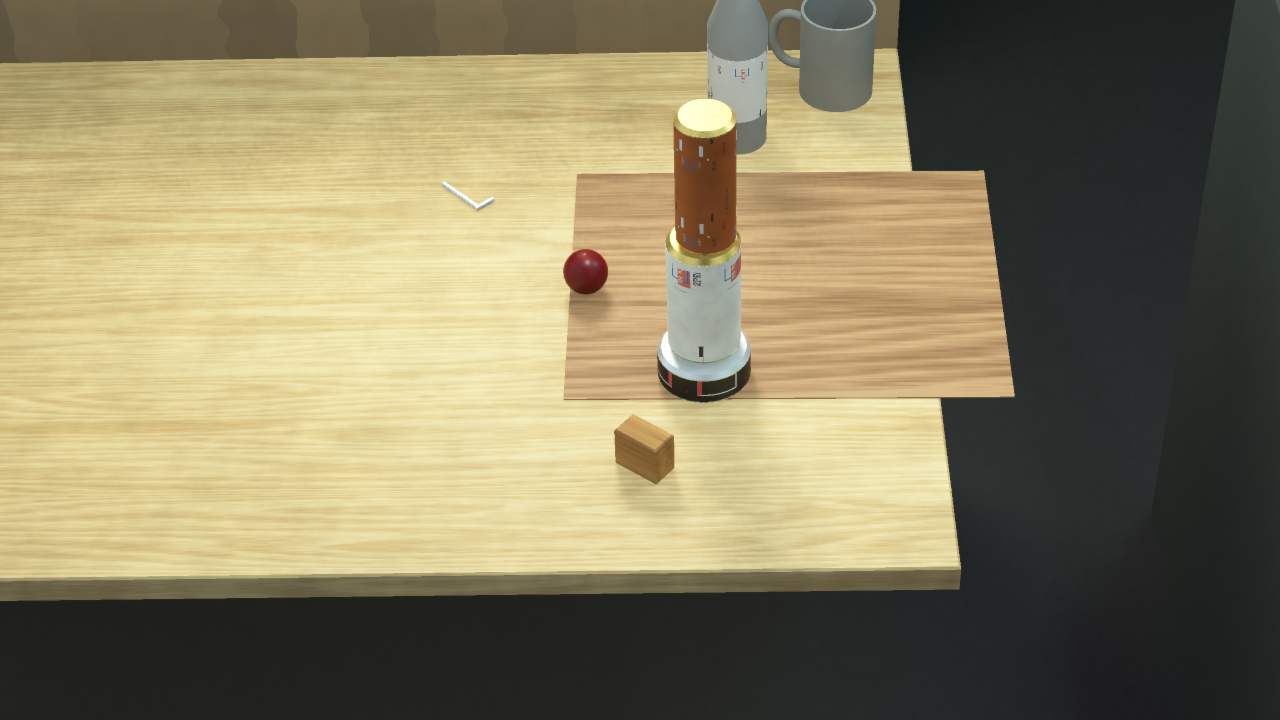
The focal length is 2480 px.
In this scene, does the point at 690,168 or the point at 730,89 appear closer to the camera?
the point at 690,168

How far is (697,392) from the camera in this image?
2.224 m

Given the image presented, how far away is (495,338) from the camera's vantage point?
91.01 inches

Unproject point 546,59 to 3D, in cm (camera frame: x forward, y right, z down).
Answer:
(264.0, -10.0, -32.0)

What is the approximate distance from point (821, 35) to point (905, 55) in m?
1.388

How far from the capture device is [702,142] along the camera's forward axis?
205.9cm

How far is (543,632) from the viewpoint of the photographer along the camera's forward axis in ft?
9.832

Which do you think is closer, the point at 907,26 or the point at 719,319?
the point at 719,319

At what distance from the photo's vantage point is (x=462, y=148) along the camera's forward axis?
252.9 centimetres

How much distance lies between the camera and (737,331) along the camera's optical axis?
2.219m

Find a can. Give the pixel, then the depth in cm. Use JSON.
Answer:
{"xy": [703, 301], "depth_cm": 217.0}

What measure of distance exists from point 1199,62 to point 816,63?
4.854 feet

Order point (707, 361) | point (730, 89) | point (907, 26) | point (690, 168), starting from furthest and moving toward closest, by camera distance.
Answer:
point (907, 26) > point (730, 89) > point (707, 361) > point (690, 168)

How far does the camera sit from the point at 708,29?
7.985ft

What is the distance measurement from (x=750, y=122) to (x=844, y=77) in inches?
4.66

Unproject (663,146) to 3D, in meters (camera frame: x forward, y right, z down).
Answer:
(2.523, 0.024, -0.217)

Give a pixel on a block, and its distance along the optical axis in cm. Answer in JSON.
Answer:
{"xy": [644, 449], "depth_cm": 214.4}

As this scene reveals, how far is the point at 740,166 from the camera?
98.24 inches

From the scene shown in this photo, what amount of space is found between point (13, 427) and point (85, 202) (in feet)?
1.064
